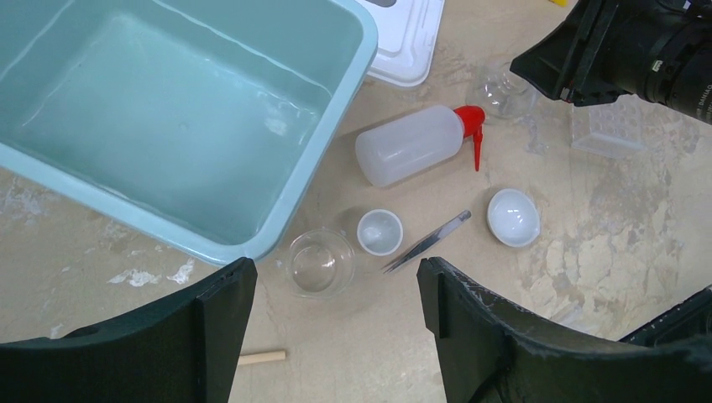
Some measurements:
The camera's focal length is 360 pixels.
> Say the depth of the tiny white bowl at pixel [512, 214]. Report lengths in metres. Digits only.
0.406
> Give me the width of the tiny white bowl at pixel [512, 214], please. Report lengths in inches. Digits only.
2.3
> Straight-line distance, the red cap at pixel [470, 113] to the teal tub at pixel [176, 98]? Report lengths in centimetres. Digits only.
30.9
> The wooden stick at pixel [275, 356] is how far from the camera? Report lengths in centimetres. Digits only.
32.5
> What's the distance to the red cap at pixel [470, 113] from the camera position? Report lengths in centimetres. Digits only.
39.3
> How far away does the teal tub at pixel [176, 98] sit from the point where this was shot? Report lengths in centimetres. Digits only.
36.5
